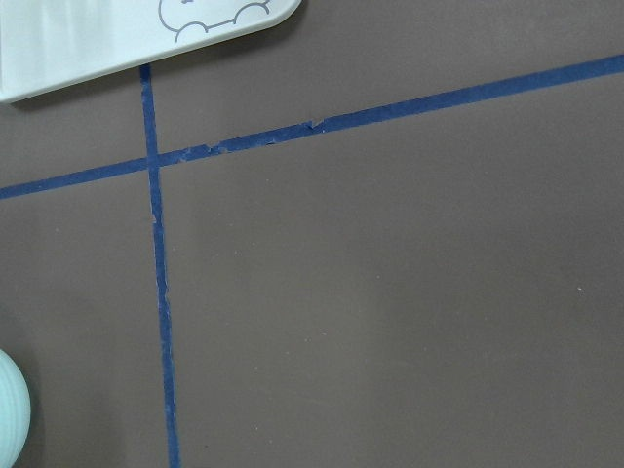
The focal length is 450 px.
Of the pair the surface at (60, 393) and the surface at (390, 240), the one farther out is the surface at (60, 393).
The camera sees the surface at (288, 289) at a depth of 31.1 cm.
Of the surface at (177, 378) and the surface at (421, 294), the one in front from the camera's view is the surface at (421, 294).
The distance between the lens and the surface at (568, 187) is 26.2 cm.
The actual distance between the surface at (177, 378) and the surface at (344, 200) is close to 18.1 cm.
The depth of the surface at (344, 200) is 30.2 cm.
